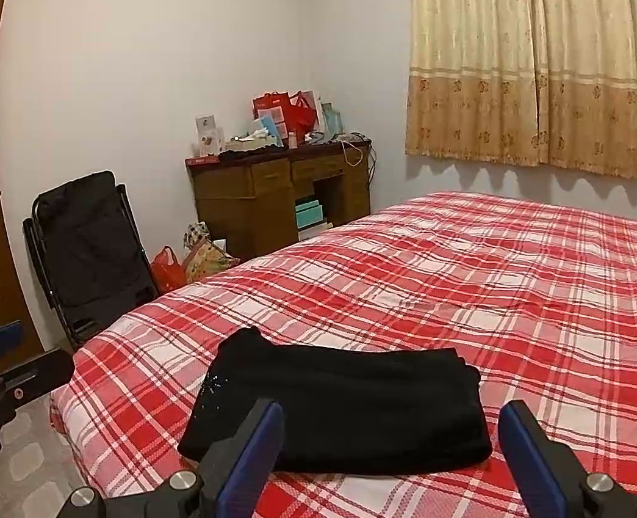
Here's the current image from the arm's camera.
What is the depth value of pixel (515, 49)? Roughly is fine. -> About 175 cm from the camera.
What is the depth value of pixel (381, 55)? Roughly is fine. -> About 240 cm from the camera.
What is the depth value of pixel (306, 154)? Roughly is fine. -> About 221 cm from the camera.
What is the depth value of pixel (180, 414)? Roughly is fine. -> About 38 cm from the camera.
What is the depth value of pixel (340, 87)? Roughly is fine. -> About 270 cm from the camera.
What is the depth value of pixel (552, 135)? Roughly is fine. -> About 178 cm from the camera.
